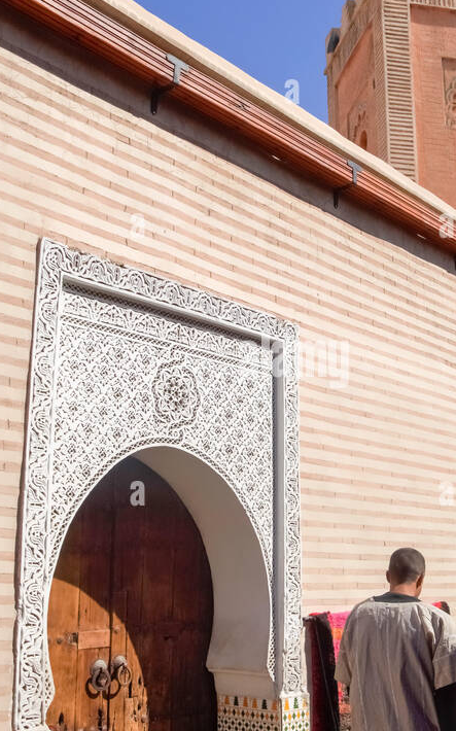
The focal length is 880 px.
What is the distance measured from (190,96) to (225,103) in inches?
9.0

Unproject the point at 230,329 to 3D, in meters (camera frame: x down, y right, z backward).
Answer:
(-0.17, 0.01, -4.33)

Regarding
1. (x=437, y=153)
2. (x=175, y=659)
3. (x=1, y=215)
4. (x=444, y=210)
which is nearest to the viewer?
(x=1, y=215)

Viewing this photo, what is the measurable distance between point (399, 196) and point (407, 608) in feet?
10.8

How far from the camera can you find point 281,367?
14.9ft

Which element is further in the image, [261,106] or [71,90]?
[261,106]

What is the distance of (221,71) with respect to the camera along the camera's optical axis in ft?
15.5

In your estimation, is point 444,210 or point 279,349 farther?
point 444,210

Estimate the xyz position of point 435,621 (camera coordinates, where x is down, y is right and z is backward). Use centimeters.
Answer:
(93, 76, -311)

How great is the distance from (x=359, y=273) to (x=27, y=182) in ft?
7.90

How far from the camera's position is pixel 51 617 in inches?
144

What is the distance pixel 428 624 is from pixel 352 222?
296 centimetres

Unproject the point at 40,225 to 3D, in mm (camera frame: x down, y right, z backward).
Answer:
(-549, -737, -3582)

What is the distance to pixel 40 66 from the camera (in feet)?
12.4

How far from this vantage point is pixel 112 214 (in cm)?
389

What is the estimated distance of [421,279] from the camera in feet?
19.6

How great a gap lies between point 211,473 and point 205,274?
95cm

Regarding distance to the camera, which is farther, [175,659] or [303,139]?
[303,139]

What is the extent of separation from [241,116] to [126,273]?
1222 millimetres

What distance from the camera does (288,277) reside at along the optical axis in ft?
15.8

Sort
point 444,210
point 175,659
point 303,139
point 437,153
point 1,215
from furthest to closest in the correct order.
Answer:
1. point 437,153
2. point 444,210
3. point 303,139
4. point 175,659
5. point 1,215

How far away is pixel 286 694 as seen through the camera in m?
4.15

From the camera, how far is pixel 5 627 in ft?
10.3
